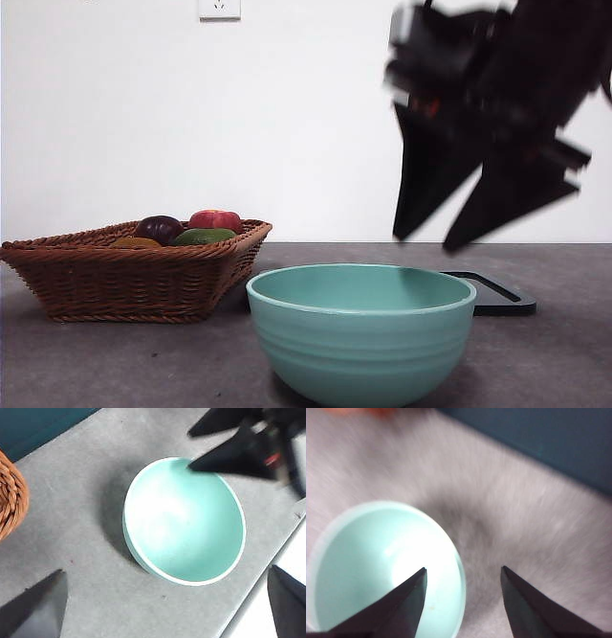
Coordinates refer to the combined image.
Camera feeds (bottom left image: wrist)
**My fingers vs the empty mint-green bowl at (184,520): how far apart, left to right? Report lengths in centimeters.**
1.5 cm to the right to line up with the empty mint-green bowl at (184,520).

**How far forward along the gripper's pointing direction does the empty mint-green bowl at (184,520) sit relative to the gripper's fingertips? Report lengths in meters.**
0.267 m in the pointing direction.

